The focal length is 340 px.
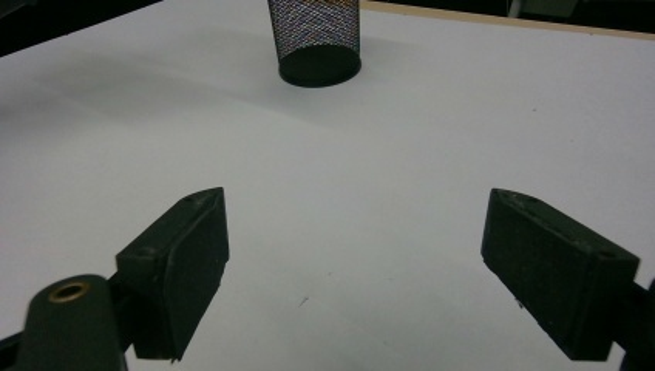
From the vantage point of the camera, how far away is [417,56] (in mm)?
340

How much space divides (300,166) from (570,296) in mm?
184

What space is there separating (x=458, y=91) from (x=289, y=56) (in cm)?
15.1

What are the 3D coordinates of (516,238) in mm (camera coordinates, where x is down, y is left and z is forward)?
(13, -47, 83)

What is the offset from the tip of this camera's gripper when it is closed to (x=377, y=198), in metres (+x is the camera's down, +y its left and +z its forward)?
(0.002, -0.023, 0.095)

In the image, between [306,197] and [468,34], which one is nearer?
[306,197]

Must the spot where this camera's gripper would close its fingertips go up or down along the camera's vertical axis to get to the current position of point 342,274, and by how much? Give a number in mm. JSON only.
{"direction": "down", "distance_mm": 39}

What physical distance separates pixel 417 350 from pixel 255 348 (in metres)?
0.071

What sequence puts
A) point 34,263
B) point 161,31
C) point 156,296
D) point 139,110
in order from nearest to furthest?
point 156,296, point 34,263, point 139,110, point 161,31

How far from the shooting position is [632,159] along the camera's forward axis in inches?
8.40

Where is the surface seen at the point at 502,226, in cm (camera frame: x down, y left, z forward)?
(1.1, -4.6, 8.8)

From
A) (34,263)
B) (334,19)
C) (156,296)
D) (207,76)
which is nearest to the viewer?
(156,296)

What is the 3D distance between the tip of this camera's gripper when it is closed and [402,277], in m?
0.075

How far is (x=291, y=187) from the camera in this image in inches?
8.69

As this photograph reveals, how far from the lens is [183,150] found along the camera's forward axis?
0.851 ft

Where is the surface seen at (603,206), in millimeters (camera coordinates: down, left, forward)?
(12, -157, 189)

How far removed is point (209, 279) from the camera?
8.1 cm

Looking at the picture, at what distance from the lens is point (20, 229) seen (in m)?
0.213

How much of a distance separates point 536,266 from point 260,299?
127mm

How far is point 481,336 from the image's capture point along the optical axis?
0.478ft

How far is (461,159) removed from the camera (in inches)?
8.92

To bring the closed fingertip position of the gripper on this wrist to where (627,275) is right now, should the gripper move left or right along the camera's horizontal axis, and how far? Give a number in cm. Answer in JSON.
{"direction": "right", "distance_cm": 4.7}

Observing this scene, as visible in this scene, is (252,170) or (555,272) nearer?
(555,272)

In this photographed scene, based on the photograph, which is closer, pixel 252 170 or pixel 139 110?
pixel 252 170

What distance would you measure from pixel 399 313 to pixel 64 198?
0.768 ft

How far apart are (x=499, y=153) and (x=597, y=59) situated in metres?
0.180

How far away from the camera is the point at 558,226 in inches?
2.88
